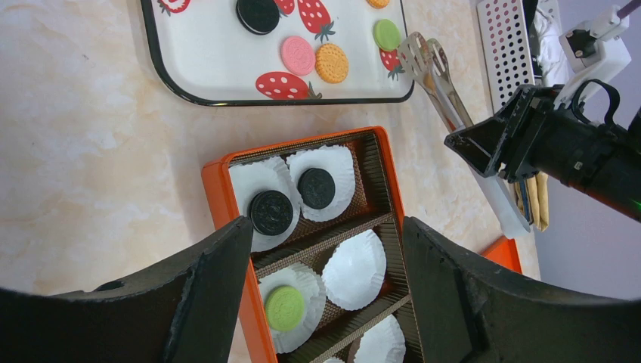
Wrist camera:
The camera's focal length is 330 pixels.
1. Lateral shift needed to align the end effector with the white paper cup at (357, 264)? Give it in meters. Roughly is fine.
With respect to the gripper tips, the lateral displacement of the white paper cup at (357, 264) is 0.04 m to the right.
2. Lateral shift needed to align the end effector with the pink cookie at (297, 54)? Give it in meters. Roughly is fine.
With respect to the gripper tips, the lateral displacement of the pink cookie at (297, 54) is 0.03 m to the left.
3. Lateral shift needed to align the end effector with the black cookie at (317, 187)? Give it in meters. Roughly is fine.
With respect to the gripper tips, the lateral displacement of the black cookie at (317, 187) is 0.01 m to the left.
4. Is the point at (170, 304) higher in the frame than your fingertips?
Nope.
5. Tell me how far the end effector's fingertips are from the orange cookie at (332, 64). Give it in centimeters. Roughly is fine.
From the fingertips, the distance to the orange cookie at (332, 64) comes to 30 cm.
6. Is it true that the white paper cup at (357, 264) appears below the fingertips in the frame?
Yep.
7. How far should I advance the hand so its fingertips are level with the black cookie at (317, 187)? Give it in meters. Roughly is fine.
The forward offset of the black cookie at (317, 187) from the gripper's fingertips along the gripper's pointing direction is 0.15 m.
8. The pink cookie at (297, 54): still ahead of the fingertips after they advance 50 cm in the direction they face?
nope
